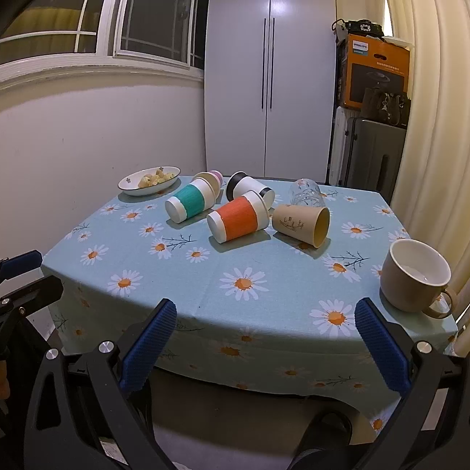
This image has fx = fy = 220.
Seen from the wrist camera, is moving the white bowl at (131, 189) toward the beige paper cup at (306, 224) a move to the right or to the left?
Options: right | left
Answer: right
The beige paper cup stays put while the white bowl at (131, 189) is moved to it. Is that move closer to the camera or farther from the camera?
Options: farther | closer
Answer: closer
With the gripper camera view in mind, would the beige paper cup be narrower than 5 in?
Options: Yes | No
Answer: Yes
